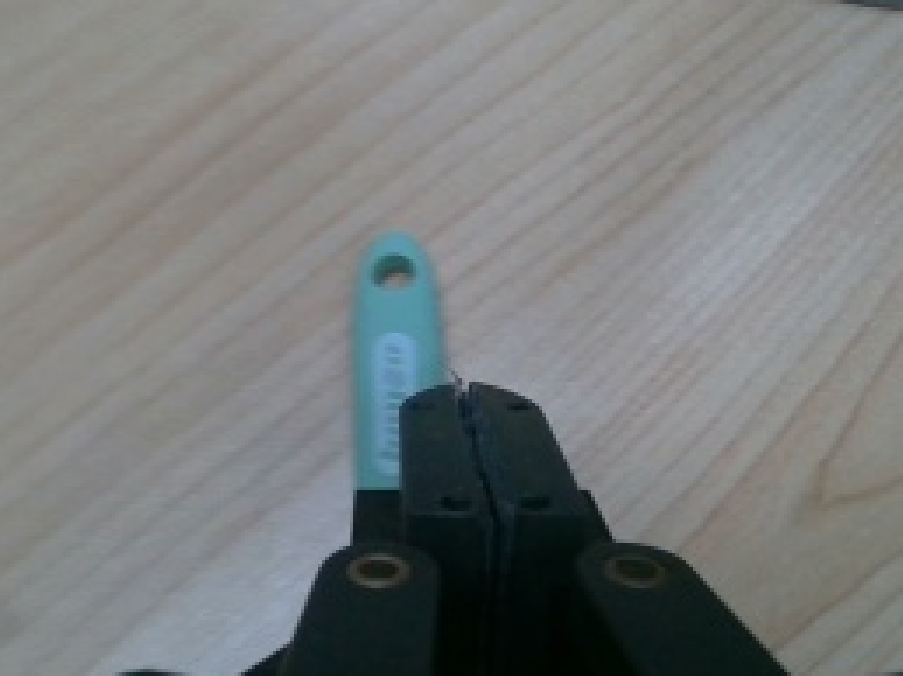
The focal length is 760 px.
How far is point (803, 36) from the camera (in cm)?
14.7
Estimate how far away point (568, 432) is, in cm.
12.7
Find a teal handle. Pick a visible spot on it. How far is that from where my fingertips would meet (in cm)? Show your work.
Where the fingertips would meet: pixel (450, 457), depth ≈ 11.4 cm
Teal handle: pixel (397, 309), depth ≈ 13.3 cm
Ahead = object depth - fingertip depth = 13.3 - 11.4 = 1.9 cm
Right of the fingertips ≈ -0.8 cm
Down from the fingertips ≈ -2.4 cm
Straight-line distance = √(ahead² + right² + down²) = √(1.9² + (-0.8)² + (-2.4)²) = 3.2 cm
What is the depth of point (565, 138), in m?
0.14
